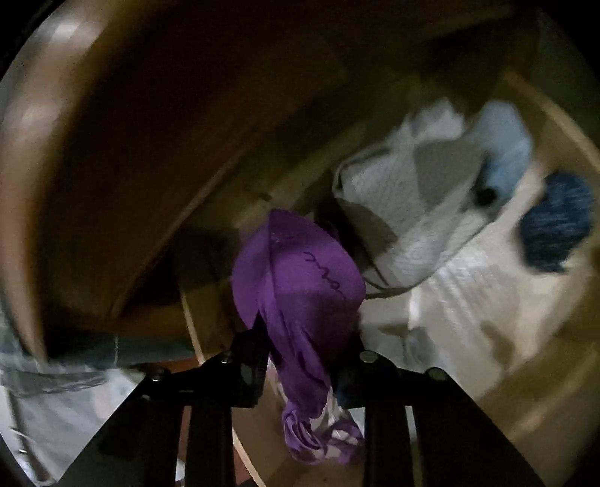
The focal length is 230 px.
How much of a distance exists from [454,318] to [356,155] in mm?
138

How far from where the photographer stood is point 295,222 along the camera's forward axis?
10.9 centimetres

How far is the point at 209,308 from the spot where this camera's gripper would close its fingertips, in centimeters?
11.2

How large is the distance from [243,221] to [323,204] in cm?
9.3

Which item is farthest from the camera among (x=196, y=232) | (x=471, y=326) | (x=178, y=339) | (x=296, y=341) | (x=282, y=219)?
(x=196, y=232)

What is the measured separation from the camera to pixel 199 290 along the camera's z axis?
0.672 feet

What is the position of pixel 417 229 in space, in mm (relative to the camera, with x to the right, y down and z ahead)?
(69, -15, 121)

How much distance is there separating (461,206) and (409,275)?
0.05m

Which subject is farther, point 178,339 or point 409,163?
point 178,339

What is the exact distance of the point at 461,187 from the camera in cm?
10.6

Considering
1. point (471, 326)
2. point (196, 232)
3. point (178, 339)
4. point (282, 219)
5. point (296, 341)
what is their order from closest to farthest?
point (296, 341)
point (282, 219)
point (471, 326)
point (178, 339)
point (196, 232)

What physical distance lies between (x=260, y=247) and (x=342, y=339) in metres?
0.06

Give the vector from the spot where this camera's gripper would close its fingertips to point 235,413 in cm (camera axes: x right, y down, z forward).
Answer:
(-4.9, 9.1, 1.6)

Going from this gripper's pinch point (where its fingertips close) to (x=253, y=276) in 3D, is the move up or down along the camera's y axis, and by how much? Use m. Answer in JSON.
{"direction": "up", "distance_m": 0.024}

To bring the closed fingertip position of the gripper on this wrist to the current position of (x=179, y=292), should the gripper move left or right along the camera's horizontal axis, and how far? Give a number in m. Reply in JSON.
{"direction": "left", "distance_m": 0.107}

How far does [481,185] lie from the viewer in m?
0.11

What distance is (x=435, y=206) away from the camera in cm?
11.5

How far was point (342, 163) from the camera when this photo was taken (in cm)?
14.1

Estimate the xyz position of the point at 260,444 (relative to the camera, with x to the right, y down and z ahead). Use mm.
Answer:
(-31, 154, 139)

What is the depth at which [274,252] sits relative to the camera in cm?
9.9

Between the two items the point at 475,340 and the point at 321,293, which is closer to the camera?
the point at 321,293

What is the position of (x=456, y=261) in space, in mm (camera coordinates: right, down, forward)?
(121, 5, 147)

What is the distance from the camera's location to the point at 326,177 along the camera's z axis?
0.21 meters

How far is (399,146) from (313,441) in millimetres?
240

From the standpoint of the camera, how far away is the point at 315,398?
0.09 meters

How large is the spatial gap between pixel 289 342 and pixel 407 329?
11.2cm
